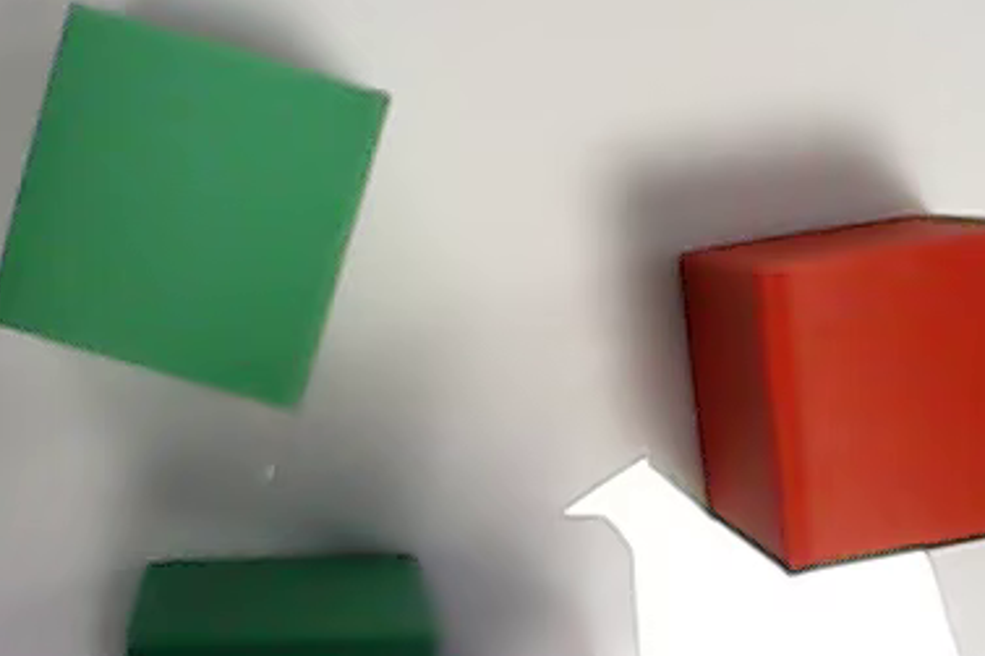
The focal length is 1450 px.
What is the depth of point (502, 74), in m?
0.11
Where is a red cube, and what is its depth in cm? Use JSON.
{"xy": [876, 380], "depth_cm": 9.4}
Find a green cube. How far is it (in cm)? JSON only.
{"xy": [197, 171], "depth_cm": 8.7}
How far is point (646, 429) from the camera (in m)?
0.11
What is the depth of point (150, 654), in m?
0.09
